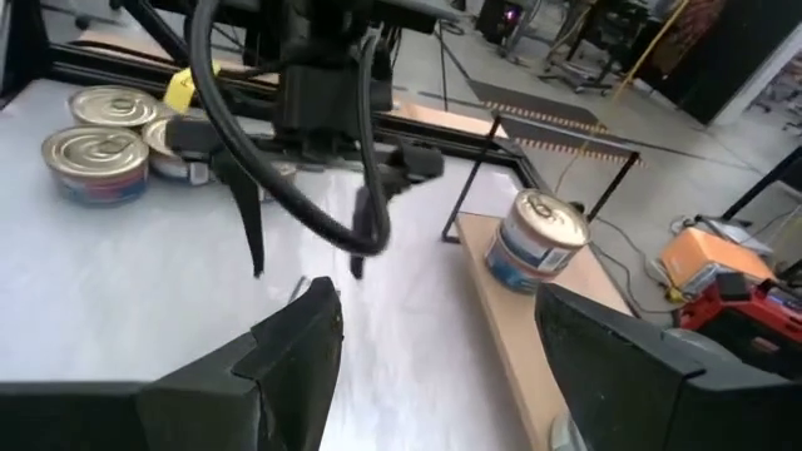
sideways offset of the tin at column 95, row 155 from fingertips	left: 31.7 centimetres
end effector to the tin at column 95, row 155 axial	29.2 centimetres
